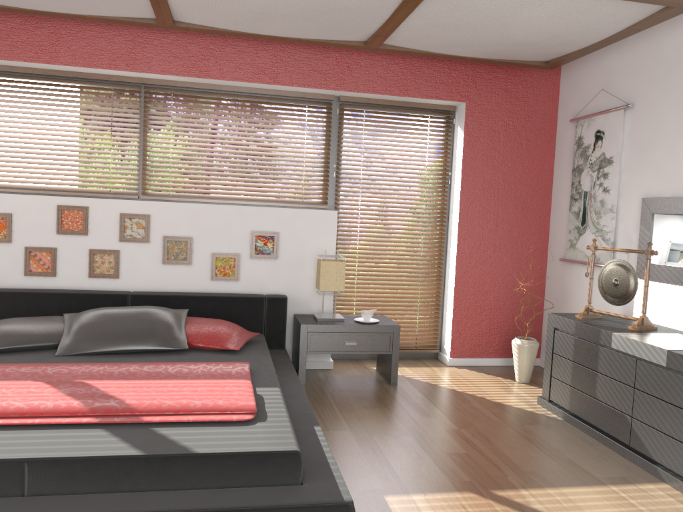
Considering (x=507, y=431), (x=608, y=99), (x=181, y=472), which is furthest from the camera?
(x=608, y=99)

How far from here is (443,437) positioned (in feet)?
10.4

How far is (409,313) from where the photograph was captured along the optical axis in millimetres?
4886

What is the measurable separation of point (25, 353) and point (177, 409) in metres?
1.45

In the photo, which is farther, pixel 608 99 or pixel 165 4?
pixel 608 99

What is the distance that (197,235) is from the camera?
4232mm

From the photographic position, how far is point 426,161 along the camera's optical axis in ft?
15.8

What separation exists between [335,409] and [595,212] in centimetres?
234

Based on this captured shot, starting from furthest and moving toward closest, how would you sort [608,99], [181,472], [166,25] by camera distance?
[608,99], [166,25], [181,472]

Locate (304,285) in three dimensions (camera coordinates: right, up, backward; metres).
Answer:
(-0.28, -0.22, -4.41)

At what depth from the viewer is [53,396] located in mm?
2435

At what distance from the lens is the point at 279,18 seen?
353cm

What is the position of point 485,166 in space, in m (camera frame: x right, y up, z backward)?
(1.15, 0.72, -4.72)

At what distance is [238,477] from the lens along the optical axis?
2084 millimetres

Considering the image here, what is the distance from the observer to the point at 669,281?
11.5 ft

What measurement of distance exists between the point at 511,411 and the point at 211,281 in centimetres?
223

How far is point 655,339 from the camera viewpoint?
10.0ft

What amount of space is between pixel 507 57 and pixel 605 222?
1.36 m

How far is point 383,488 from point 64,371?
1.62m

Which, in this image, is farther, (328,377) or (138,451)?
(328,377)

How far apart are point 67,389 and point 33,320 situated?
118 cm

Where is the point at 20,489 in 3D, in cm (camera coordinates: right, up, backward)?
(-106, -77, -195)

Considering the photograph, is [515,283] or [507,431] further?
[515,283]
